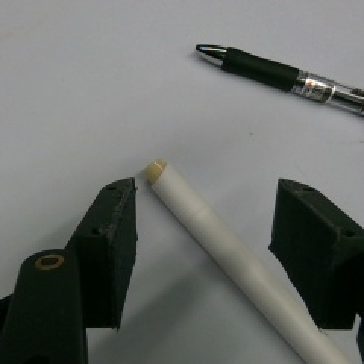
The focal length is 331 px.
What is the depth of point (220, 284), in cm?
13.4
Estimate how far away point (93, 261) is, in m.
0.069
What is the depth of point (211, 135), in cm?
16.1
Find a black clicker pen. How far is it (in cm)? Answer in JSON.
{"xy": [329, 91], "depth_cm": 16.7}
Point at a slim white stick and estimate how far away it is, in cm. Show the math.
Location: (220, 245)
Endpoints: (232, 277), (255, 258)
Size in pixels = sqrt((255 - 232)^2 + (277 - 258)^2) = 30 px
Actual size: about 1.2 cm
Depth = focal length * actual size / size in pixels = 331 * 1.2 / 30 = 13.2 cm
